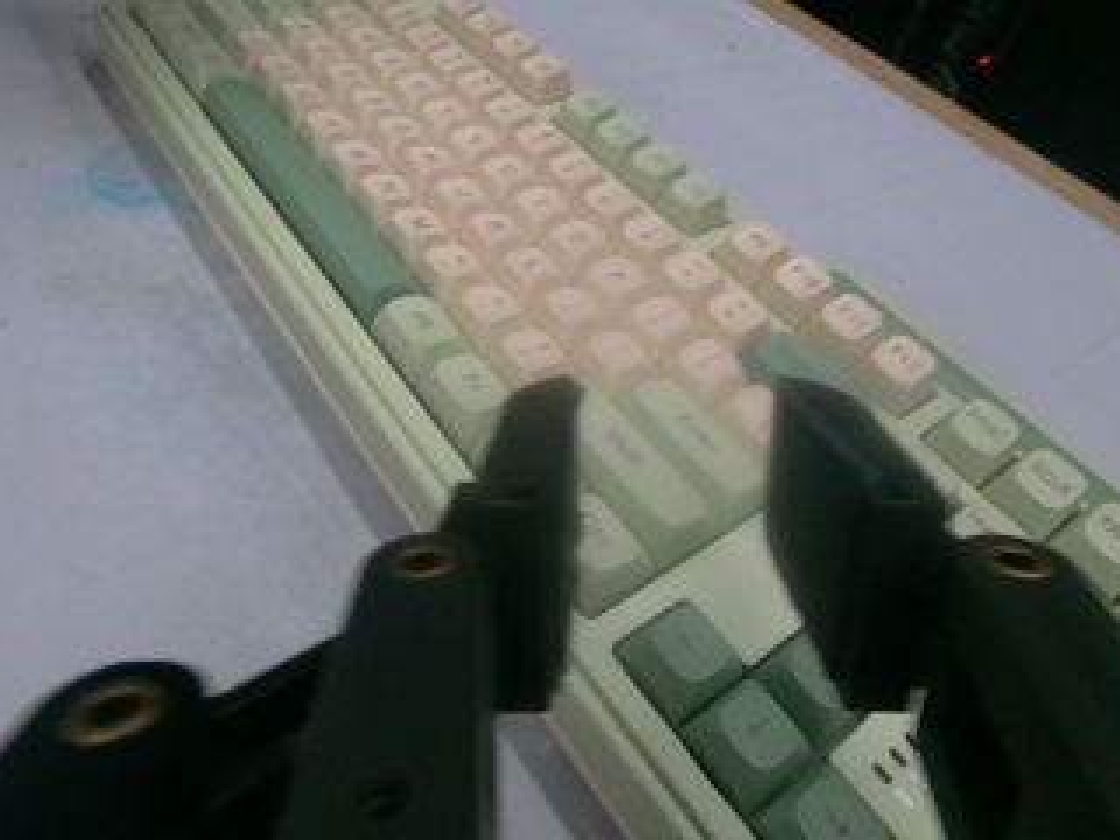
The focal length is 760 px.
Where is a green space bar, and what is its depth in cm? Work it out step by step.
Position in the image: (355, 257)
Endpoints: (282, 211), (330, 175)
Size in pixels = √((330 − 282)² + (211 − 175)²) = 60 px
Physical size ≈ 1.7 cm
Depth = focal length × physical size / size in pixels = 760 × 1.7 / 60 = 21.5 cm
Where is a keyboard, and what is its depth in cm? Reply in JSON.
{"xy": [484, 243], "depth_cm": 21.1}
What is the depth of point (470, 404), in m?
0.170
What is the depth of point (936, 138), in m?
0.415
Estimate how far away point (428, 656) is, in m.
0.060
